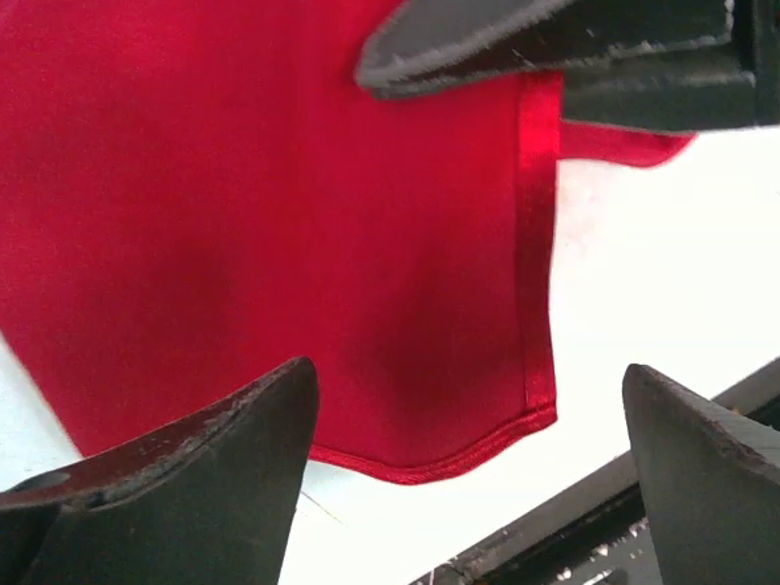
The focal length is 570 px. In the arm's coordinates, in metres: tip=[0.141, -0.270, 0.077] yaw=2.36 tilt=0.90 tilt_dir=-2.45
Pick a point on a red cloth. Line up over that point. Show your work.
Red cloth: pixel (232, 247)
Where the gripper would land: (445, 361)
Offset right in the image ≈ -0.073 m
Offset up in the image ≈ 0.041 m
Image right, in the arm's axes = (cos(yaw), sin(yaw)) = (cos(2.36), sin(2.36)) = (-0.710, 0.704)
Image up, in the arm's axes = (-sin(yaw), cos(yaw)) = (-0.704, -0.710)
Move = offset right × image right + offset up × image up = -0.073 × (-0.710, 0.704) + 0.041 × (-0.704, -0.710) = (0.023, -0.081) m
New position = tip + move = (0.141, -0.270) + (0.023, -0.081) = (0.164, -0.351) m
Length of the move = √(0.023² + (-0.081)²) = 0.084 m
Lined up before moving (within 0.02 m)? 0.084 ≥ 0.02, so no
